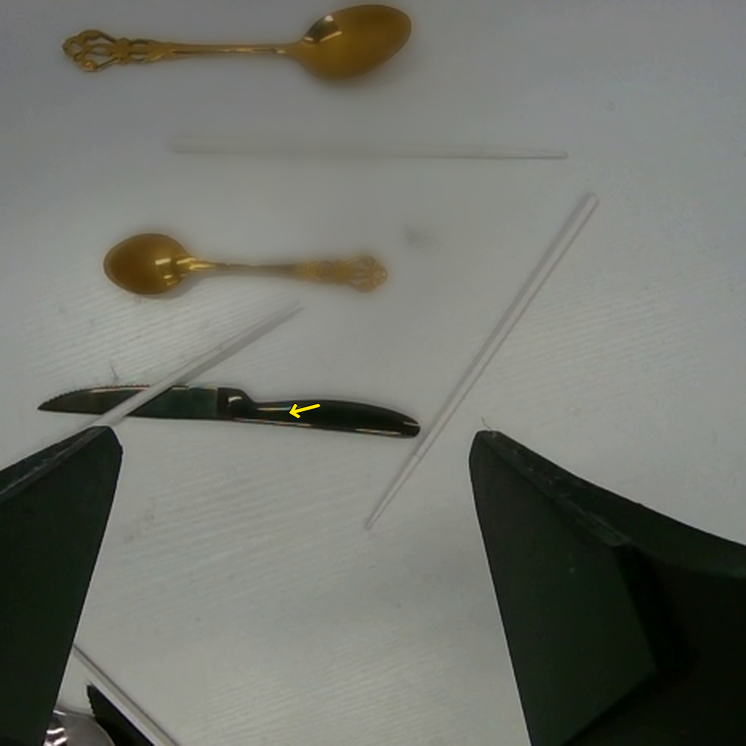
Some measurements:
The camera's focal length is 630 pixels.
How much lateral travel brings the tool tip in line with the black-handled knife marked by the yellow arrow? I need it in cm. left 0.8
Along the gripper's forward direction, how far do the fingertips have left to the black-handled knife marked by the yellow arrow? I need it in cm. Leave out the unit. 12.7
